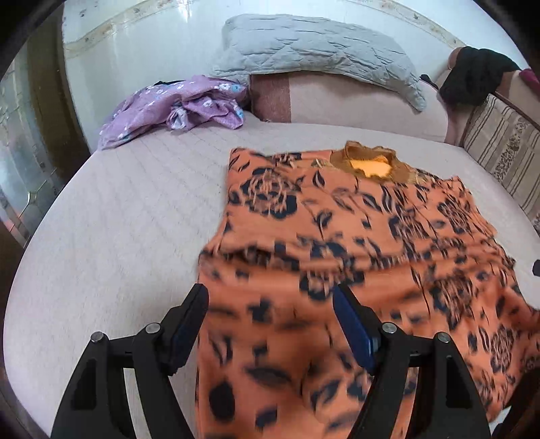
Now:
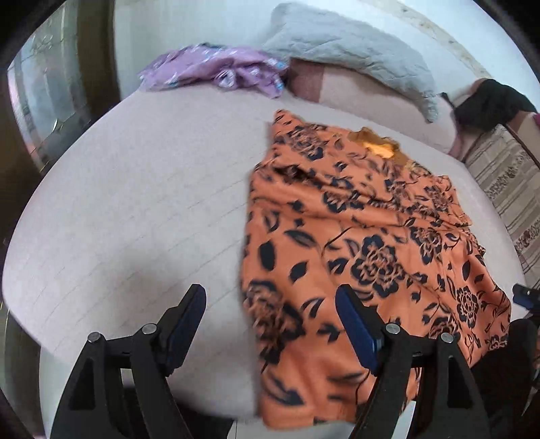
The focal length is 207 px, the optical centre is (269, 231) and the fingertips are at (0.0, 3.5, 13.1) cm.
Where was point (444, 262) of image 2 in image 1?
[476, 313]
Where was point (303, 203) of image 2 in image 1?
[272, 300]
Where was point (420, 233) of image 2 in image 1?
[445, 291]
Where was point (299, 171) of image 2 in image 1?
[259, 251]
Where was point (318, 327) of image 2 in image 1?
out of view
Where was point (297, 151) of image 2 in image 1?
[258, 212]
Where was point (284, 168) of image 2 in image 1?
[238, 251]
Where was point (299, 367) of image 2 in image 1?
out of view
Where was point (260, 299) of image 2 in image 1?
out of view
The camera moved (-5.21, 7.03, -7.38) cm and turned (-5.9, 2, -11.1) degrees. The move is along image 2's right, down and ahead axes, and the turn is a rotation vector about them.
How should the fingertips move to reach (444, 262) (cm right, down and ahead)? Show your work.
Match in image 1: (476, 313)
Lens distortion: too large to triangulate
Estimated depth ≈ 21.2 cm
Right of the camera ≈ 24.8 cm
Down from the camera ≈ 4.4 cm
Offset = (right, down, depth) - fingertips = (24.8, 4.4, 21.2) - (0.0, 3.5, 13.1) = (24.8, 0.9, 8.1) cm
Would the fingertips close on that exact spot? no
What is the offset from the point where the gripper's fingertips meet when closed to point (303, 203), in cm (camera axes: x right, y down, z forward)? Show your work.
Match in image 1: (272, 300)
Lens distortion: small
With the camera's turn undone = (272, 300) rotated by (5.9, -2, 11.1) degrees = (254, 276)
Parallax in y = 276 - 203 = 73 px
Pixels from centre = 276 - 231 = 45 px
Depth = (focal length * move down - pixels from centre * move ahead) / parallax = (207 * 7.03 - 45 * (-7.38)) / 73 = (1455.21 - (-332.1)) / 73 = 1787.31 / 73 = 24.5 cm
Right of the camera ≈ 4.1 cm
Down from the camera ≈ -3.5 cm
Offset = (right, down, depth) - fingertips = (4.1, -3.5, 24.5) - (0.0, 3.5, 13.1) = (4.1, -7.0, 11.4) cm
Would the fingertips close on that exact spot? no
